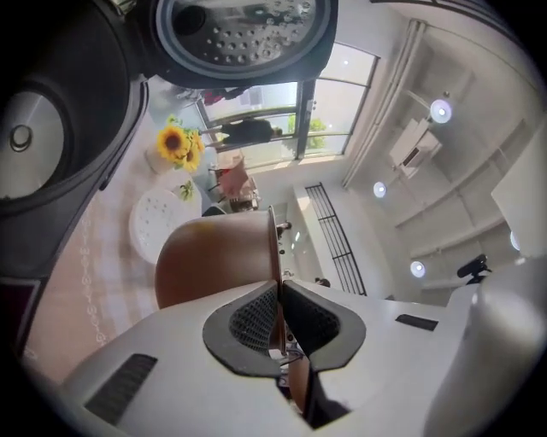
farther from lens, point [344, 231] or point [246, 118]:
point [344, 231]
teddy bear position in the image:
not in the image
camera range to point [245, 102]:
8 ft
